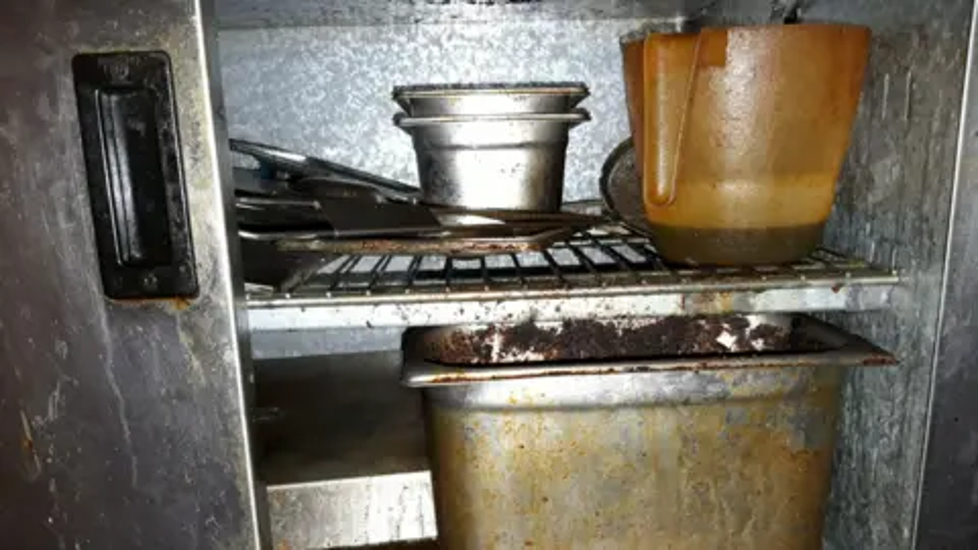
| true width of the plastic jug at (742, 137) | 17.4 cm |
| the rusty metal pan at (628, 349) len | 37.0 cm |
| point-to-point distance the metal grate shelf at (561, 290)–the plastic jug at (742, 137) | 15.5 cm |
| the metal pot at (490, 98) depth from viewpoint | 79.0 cm |
